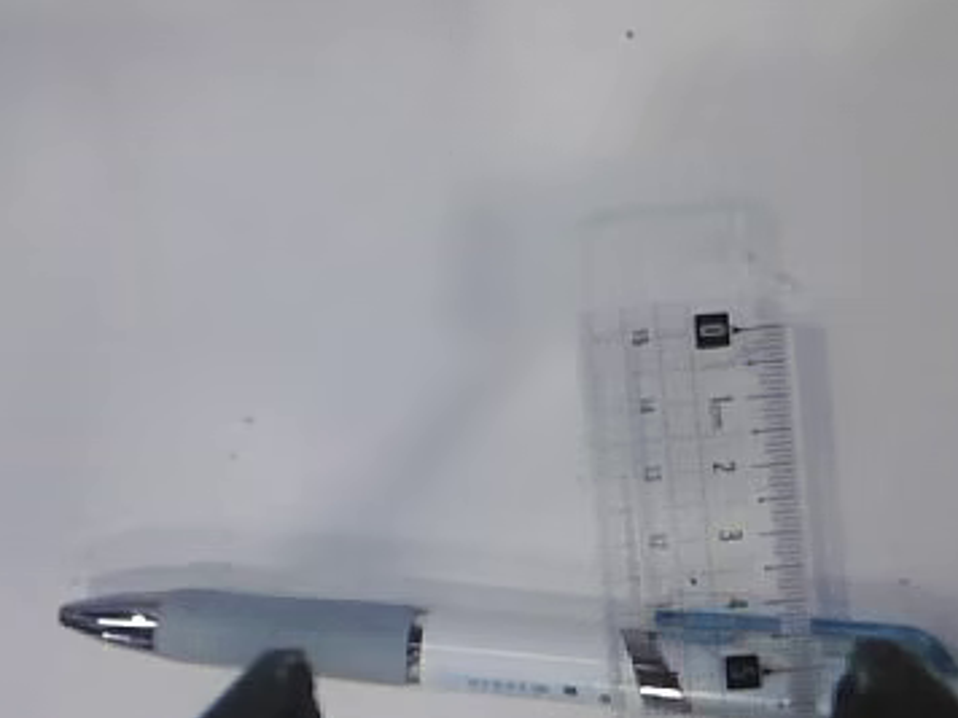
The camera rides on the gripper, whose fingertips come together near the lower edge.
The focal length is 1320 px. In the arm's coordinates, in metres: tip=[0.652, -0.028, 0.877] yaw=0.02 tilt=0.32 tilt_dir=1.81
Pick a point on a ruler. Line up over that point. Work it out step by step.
Ruler: at (692, 348)
Where the gripper would land: (597, 507)
Error right in the image ≈ 0.014 m
Error up in the image ≈ 0.024 m
Image right, in the arm's axes = (cos(yaw), sin(yaw)) = (cos(0.02), sin(0.02)) = (1.000, 0.020)
Image up, in the arm's axes = (-sin(yaw), cos(yaw)) = (-0.020, 1.000)
Move = error right × image right + error up × image up = 0.014 × (1.000, 0.020) + 0.024 × (-0.020, 1.000) = (0.014, 0.024) m
New position = tip + move = (0.652, -0.028) + (0.014, 0.024) = (0.666, -0.004) m
Length of the move = √(0.014² + 0.024²) = 0.028 m
Lined up before the move (within 0.02 m)? 0.028 ≥ 0.02, so no
